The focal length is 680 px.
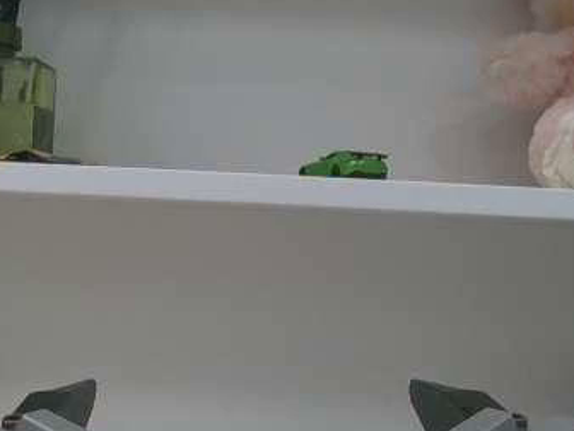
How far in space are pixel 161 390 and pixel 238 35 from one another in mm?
348

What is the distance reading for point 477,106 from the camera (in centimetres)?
65.8

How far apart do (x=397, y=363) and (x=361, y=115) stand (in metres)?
0.238

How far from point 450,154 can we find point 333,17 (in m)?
0.169

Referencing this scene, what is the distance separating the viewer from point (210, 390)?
645 mm

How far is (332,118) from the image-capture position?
2.131ft

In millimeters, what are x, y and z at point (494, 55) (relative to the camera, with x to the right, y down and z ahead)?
(163, -126, 560)

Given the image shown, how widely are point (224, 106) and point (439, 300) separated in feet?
0.901

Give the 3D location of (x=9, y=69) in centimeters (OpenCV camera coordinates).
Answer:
(-21.5, -11.3, 50.7)

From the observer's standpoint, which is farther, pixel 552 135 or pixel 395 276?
pixel 395 276

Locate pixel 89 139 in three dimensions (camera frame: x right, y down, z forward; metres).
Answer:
(-0.189, -0.073, 0.634)

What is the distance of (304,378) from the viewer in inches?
25.60

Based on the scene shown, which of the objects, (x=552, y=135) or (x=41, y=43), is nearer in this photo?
(x=552, y=135)

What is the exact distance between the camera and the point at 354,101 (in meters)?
0.651

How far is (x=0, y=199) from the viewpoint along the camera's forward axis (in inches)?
24.96

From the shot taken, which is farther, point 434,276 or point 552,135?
point 434,276

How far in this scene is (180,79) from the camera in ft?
2.100

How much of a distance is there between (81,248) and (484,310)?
1.280ft

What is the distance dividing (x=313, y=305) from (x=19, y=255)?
0.946 ft

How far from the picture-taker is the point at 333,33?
649mm

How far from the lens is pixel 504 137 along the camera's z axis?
0.660 meters
